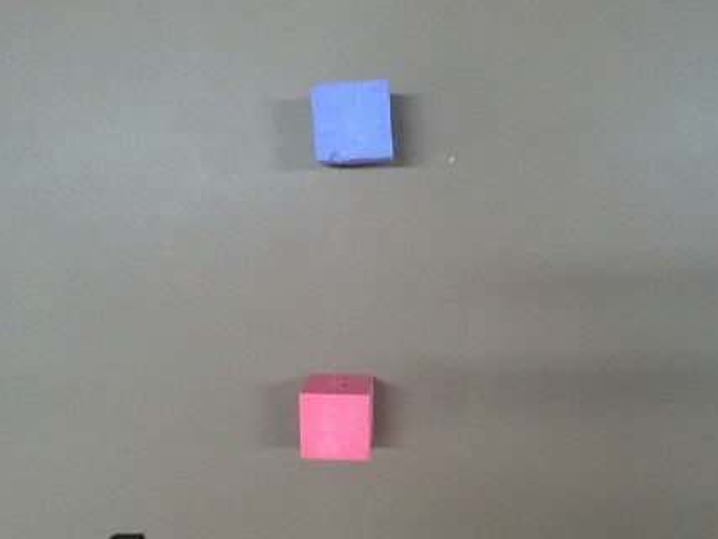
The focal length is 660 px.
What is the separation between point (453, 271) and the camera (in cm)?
58.8

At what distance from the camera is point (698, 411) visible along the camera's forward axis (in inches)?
23.08

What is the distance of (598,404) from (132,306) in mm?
442

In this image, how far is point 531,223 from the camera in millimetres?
579

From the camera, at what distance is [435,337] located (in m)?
0.595

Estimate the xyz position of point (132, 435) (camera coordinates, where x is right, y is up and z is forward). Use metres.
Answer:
(-0.218, -0.160, 0.624)

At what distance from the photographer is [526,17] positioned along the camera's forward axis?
22.16 inches

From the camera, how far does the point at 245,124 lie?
0.587 metres

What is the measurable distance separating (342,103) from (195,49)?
0.153m

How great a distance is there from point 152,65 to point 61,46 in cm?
8.1

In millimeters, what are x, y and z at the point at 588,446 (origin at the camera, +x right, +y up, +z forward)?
(217, -167, 596)

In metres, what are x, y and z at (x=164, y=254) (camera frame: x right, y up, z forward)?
(-0.176, 0.013, 0.604)

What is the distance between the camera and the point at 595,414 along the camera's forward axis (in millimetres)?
593

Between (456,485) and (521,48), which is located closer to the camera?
(521,48)

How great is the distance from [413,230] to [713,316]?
11.15 inches

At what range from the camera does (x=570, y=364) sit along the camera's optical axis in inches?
23.22

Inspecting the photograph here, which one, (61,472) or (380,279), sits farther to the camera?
(61,472)

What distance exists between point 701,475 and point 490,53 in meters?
0.434

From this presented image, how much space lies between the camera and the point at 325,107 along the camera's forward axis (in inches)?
20.61

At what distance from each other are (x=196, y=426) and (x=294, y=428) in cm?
9.4
